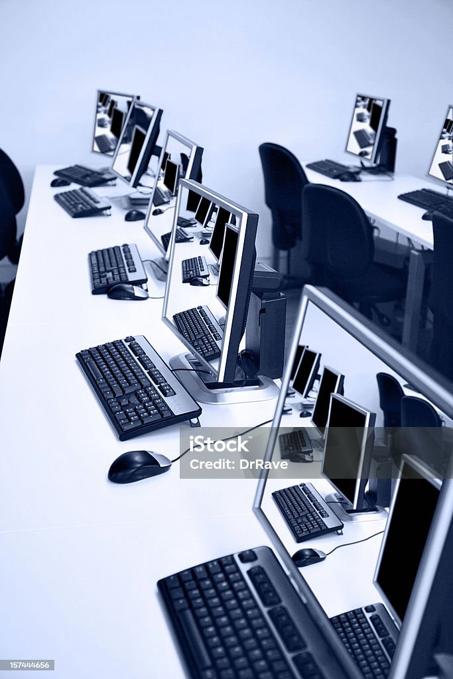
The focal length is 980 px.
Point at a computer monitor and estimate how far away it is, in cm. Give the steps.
Position in the image: (203, 292)
Endpoints: (209, 189), (215, 386)
Size in the image = √((215 - 209)² + (386 - 189)²) = 197 px
Real size ≈ 35.7 cm
Depth = focal length × real size / size in the image = 980 × 35.7 / 197 = 177.6 cm
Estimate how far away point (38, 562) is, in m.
1.442
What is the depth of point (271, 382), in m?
1.870
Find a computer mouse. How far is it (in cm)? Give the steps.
Position in the image: (137, 467)
Endpoints: (107, 474), (170, 459)
Size in the image = √((170 - 107)² + (474 - 459)²) = 65 px
Real size ≈ 10.5 cm
Depth = focal length × real size / size in the image = 980 × 10.5 / 65 = 158.3 cm
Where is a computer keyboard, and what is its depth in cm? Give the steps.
Position in the image: (136, 386)
Endpoints: (84, 349), (180, 422)
Size in the image = √((180 - 84)² + (422 - 349)²) = 121 px
Real size ≈ 22.2 cm
Depth = focal length × real size / size in the image = 980 × 22.2 / 121 = 179.8 cm
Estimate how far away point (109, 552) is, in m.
1.461
